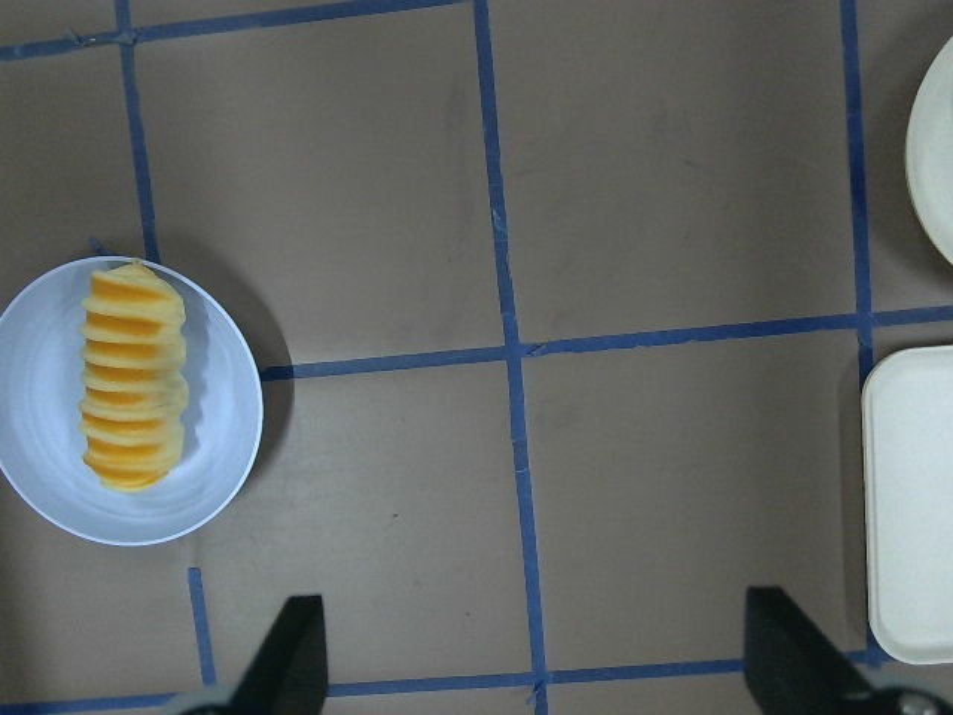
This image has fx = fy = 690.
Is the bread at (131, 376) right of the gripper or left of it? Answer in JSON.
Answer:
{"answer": "left"}
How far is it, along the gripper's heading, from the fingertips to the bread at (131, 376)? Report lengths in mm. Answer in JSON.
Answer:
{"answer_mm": 289}
